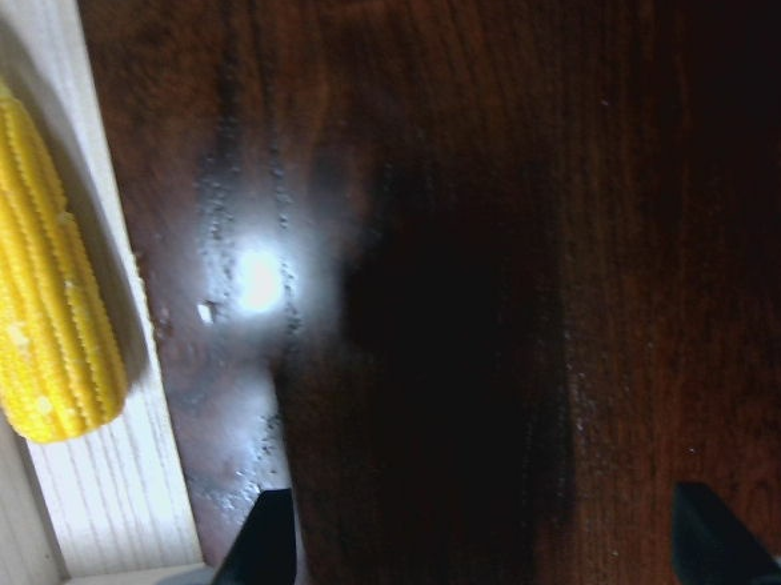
how far forward must the claw go to be level with the glossy dark reddish-brown wooden box seen at (532, 224)
(Unit: centimeters)
6.3 centimetres in the pointing direction.

How much approach distance remains between the fingertips and the small bright yellow corn cob seen at (60, 315) (centimeters)?
10.7 centimetres ahead.

If I wanted my jaws lined up with the small bright yellow corn cob seen at (60, 315), how far would I slide sideways (centimeters)?
About 17.2 centimetres left.

What left-right and up-down translation of the end effector aligns it with the glossy dark reddish-brown wooden box seen at (532, 224), leaving depth alone (centimeters)?
Shift it 2.3 centimetres right and 7.0 centimetres up.

From the camera's perspective on the wrist, up or down to point at the small bright yellow corn cob seen at (60, 315)?
Up.

